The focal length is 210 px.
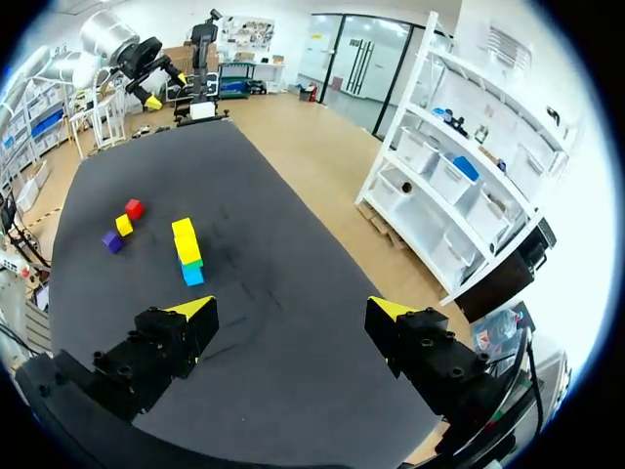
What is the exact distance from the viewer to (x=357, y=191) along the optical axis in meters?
1.870

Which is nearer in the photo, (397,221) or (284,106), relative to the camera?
(397,221)

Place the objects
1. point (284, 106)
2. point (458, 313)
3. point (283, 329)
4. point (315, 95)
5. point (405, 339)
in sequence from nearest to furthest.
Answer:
point (405, 339)
point (283, 329)
point (458, 313)
point (284, 106)
point (315, 95)

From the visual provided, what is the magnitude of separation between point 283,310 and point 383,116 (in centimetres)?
334.7

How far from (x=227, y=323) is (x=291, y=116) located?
3076mm

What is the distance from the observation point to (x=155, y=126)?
1.866m

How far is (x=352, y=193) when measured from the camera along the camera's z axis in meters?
1.816

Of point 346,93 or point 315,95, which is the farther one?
point 315,95

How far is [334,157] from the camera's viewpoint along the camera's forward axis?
2187mm

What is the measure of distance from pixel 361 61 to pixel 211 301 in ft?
12.603

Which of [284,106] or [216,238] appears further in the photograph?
[284,106]

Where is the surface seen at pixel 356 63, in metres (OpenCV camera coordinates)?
(0.971, -2.782, 2.561)

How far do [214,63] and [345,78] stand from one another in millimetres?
2270

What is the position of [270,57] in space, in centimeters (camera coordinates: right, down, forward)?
(-50.1, -301.5, 269.9)

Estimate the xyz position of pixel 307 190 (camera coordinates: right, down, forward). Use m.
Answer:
(0.065, -0.317, 1.721)

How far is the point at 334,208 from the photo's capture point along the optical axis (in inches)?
64.41

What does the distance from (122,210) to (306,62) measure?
4466 mm

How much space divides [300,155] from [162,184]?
5.833ft

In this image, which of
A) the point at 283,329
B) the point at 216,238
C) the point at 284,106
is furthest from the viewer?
the point at 284,106

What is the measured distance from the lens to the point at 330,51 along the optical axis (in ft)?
8.944

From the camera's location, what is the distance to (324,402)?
225 millimetres

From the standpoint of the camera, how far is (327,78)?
3106mm

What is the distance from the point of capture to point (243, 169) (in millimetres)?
542
